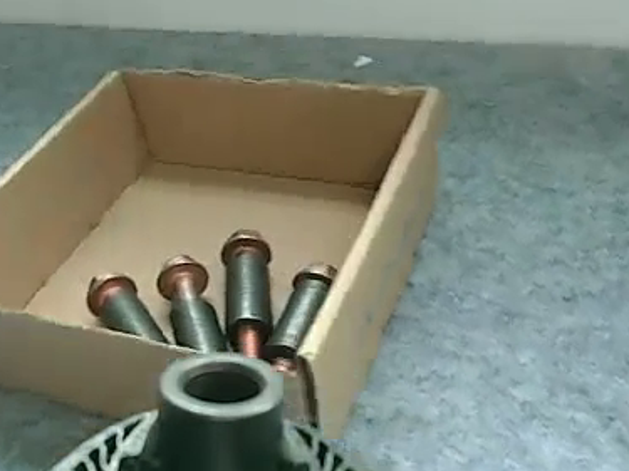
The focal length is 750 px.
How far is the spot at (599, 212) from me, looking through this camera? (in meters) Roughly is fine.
approx. 0.32 meters
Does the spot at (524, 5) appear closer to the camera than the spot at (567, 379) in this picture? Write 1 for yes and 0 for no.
0
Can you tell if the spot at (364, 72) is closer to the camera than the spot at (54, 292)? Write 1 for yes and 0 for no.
0
